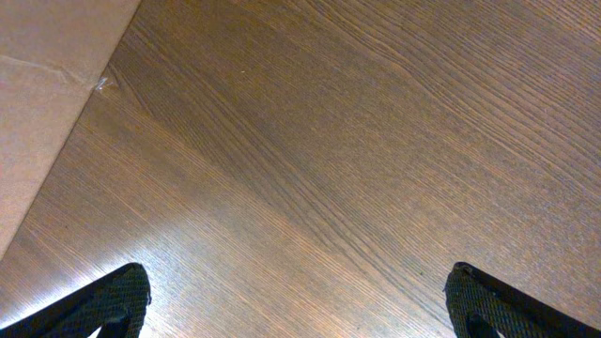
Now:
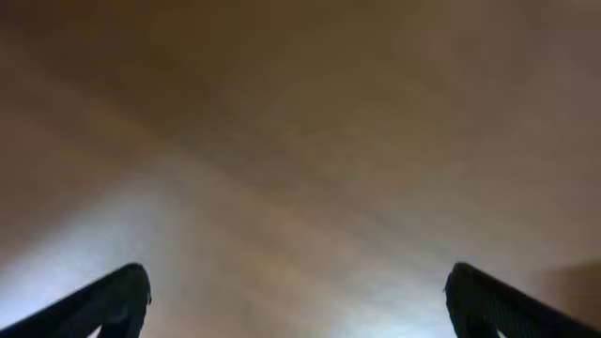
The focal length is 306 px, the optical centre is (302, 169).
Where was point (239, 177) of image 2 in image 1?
[300, 225]
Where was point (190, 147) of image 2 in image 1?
[258, 192]
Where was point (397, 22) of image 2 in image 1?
[465, 96]
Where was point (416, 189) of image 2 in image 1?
[474, 258]
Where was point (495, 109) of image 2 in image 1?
[564, 187]
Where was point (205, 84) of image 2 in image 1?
[279, 138]
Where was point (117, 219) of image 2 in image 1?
[184, 248]
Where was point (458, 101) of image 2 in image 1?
[524, 176]
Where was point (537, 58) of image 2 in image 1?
out of view
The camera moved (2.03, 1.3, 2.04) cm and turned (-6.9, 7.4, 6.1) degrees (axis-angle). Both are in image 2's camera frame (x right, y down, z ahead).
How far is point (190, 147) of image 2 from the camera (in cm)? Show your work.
Match in image 1: (258, 192)
Lens distortion: small
With the camera's turn undone = (258, 192) rotated by (6.9, -7.4, -6.1) degrees = (218, 162)
Shift in x = 218 - 190 = 28 px
Pixels from centre = 218 - 302 = -84 px
Depth = (focal length · move right - pixels from centre · move ahead) / shift = (306 · 2.03 - (-84) · 2.04) / 28 = (621.18 - (-171.36)) / 28 = 792.54 / 28 = 28.3 cm
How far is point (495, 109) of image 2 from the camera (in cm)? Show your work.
Match in image 1: (564, 187)
Lens distortion: small
With the camera's turn undone = (564, 187) rotated by (6.9, -7.4, -6.1) degrees = (502, 127)
Shift in y = 127 - 109 = 18 px
Pixels from centre = 127 - 169 = -42 px
Depth = (focal length · move down - pixels from centre · move ahead) / shift = (306 · 1.3 - (-42) · 2.04) / 18 = (397.8 - (-85.68)) / 18 = 483.48 / 18 = 26.9 cm
